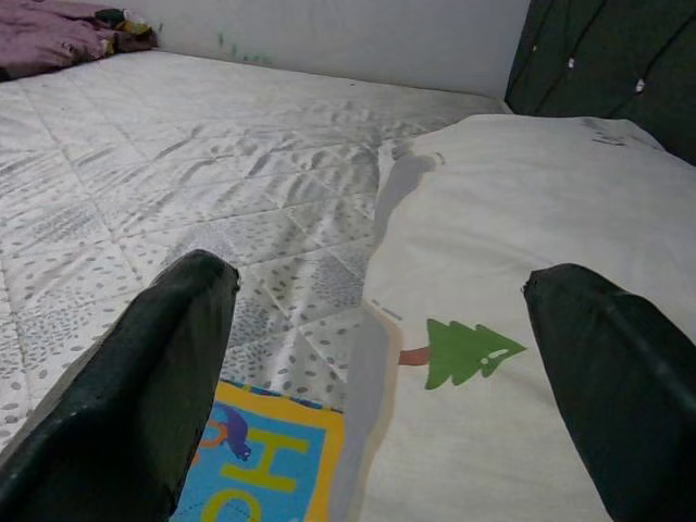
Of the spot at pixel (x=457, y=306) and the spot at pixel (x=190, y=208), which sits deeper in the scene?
The spot at pixel (x=190, y=208)
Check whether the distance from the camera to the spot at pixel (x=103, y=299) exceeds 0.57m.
No
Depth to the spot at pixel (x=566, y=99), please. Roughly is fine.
0.82m
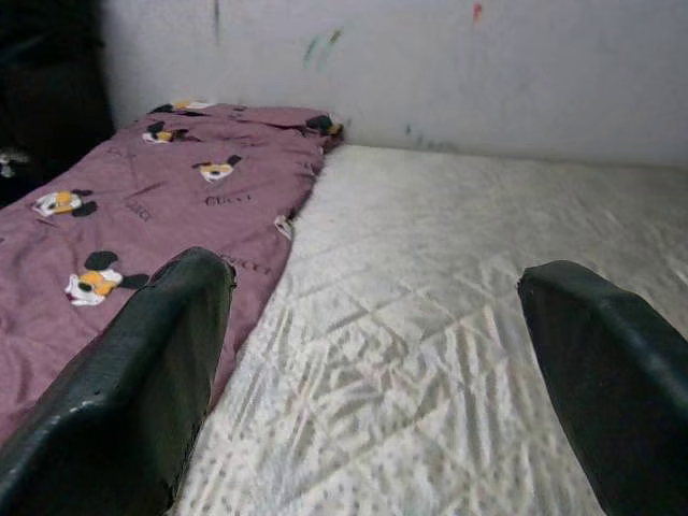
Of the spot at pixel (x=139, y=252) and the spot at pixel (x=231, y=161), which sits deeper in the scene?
The spot at pixel (x=231, y=161)
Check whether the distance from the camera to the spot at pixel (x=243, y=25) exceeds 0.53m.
Yes
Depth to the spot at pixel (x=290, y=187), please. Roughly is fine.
1.02m
